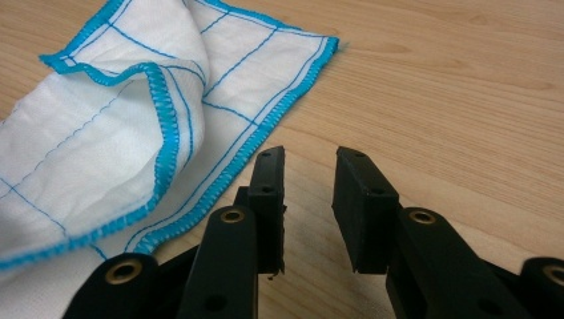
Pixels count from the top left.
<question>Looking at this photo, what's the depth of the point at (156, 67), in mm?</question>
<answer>Approximately 123 mm.</answer>
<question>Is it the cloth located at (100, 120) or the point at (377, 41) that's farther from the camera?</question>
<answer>The point at (377, 41).</answer>
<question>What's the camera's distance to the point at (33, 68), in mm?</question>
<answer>Approximately 196 mm.</answer>
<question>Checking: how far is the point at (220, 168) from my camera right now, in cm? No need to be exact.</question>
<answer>Approximately 14 cm.</answer>
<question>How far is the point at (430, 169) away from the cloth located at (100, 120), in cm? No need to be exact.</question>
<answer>Approximately 18 cm.</answer>
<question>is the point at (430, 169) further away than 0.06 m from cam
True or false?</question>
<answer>True.</answer>
